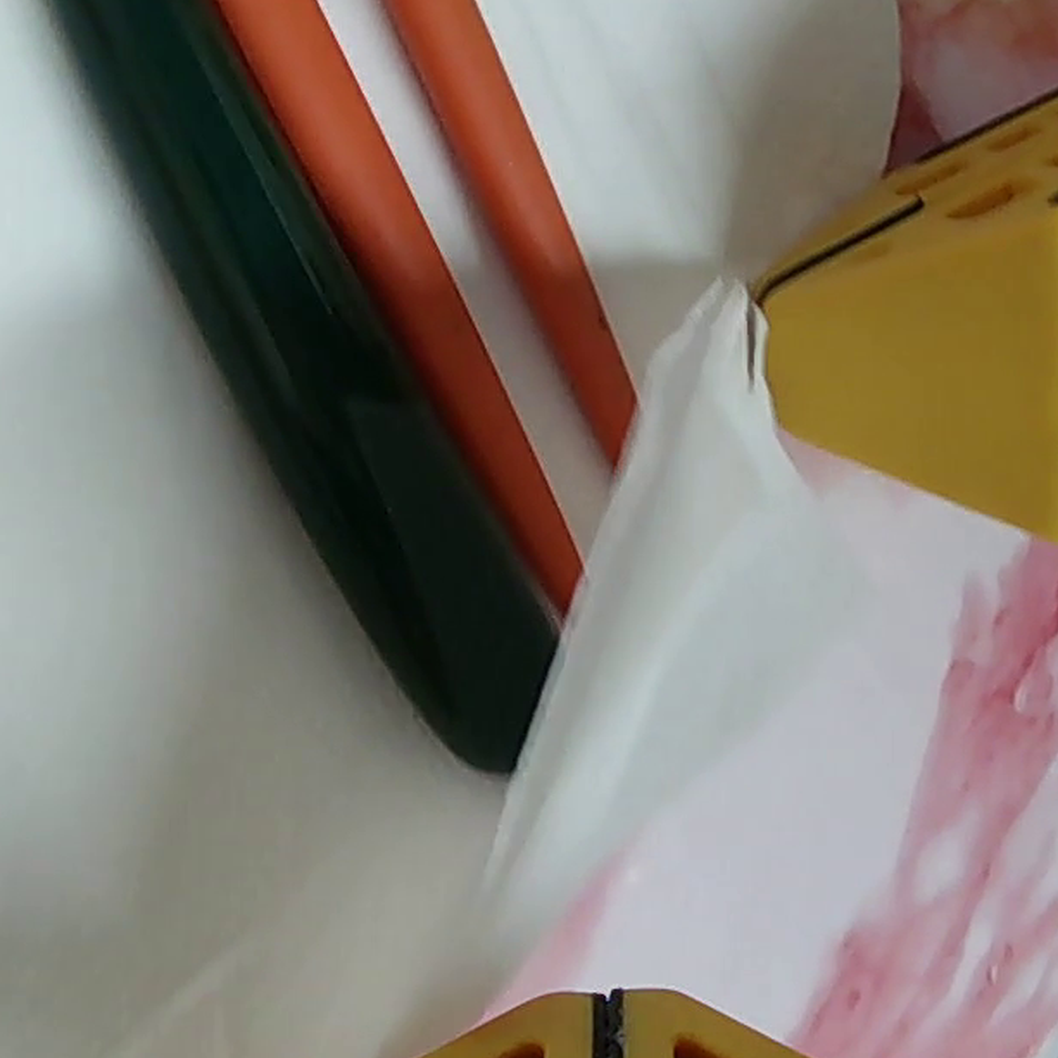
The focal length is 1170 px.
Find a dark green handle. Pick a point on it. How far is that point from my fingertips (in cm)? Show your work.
Where the fingertips would meet: pixel (545, 1000), depth ≈ 9.2 cm
Dark green handle: pixel (392, 504), depth ≈ 9.2 cm
Forward = object depth − fingertip depth = 9.2 − 9.2 = 0.0 cm
Right of the fingertips ≈ -1.2 cm
Down from the fingertips ≈ -4.2 cm
Total distance = √(forward² + right² + down²) = √(0.0² + (-1.2)² + (-4.2)²) = 4.4 cm
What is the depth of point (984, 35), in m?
0.174
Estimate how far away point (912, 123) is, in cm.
15.7
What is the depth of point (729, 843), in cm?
13.1
